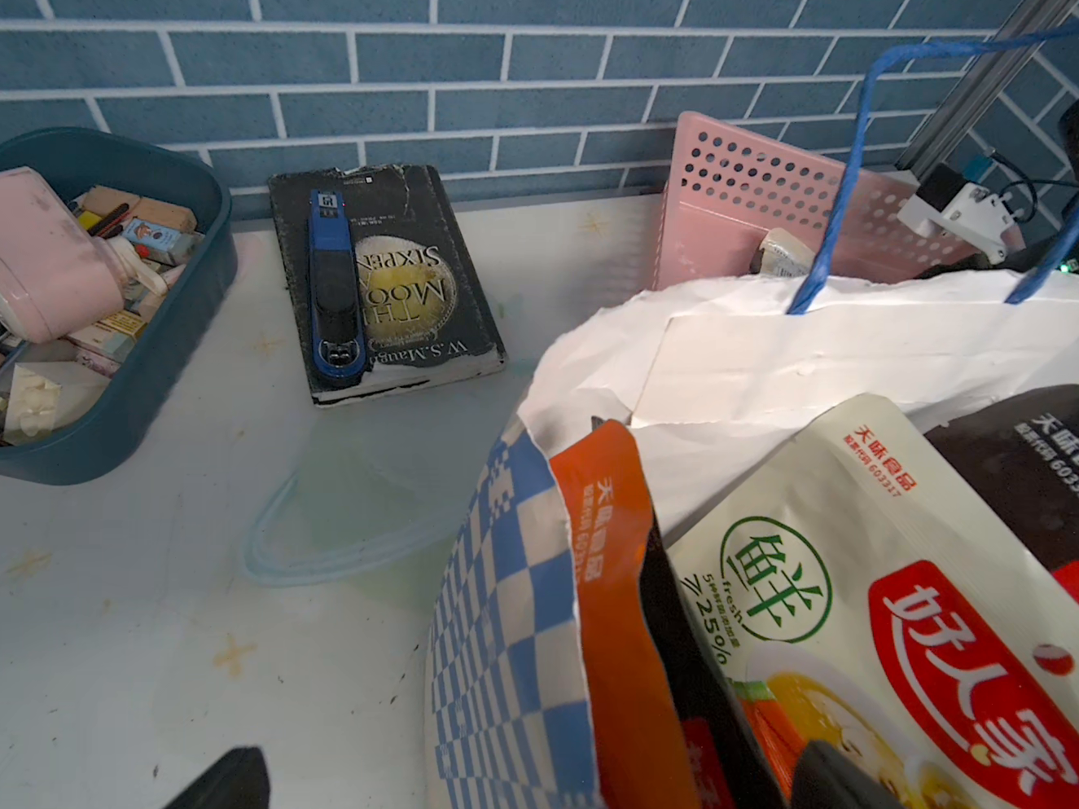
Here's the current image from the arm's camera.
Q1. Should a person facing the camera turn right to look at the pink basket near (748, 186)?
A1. No.

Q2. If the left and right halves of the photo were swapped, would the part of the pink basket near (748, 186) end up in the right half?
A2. No.

